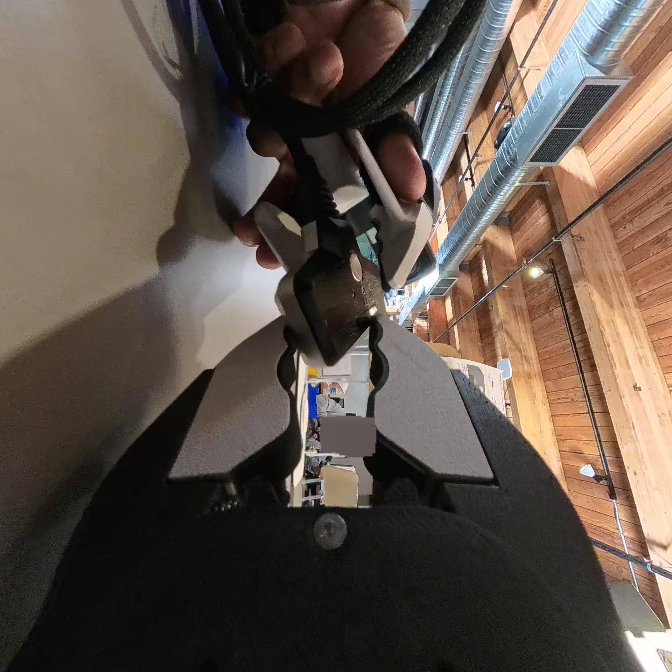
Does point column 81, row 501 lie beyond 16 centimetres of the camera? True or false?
False.
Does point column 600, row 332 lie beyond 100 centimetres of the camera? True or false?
True.
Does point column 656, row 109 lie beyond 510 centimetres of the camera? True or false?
False.
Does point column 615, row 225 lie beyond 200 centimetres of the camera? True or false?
True.
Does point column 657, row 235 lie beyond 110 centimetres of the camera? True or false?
True.
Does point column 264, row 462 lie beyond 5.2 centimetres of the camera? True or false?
True.
